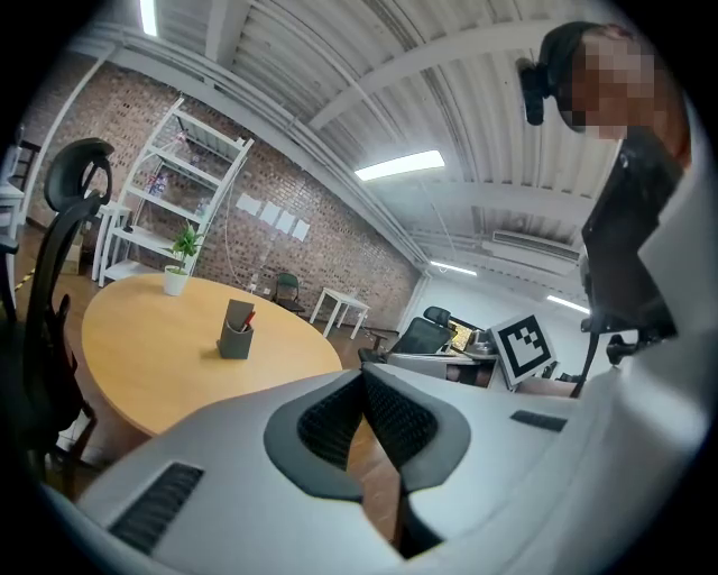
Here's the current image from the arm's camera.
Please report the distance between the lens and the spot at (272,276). About 2.416 metres
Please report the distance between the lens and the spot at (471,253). About 3.084 metres
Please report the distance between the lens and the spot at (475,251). About 3.035 metres
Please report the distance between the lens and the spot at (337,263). About 3.164 metres
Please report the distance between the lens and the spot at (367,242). About 3.508 metres
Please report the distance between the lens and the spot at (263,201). About 1.988 metres
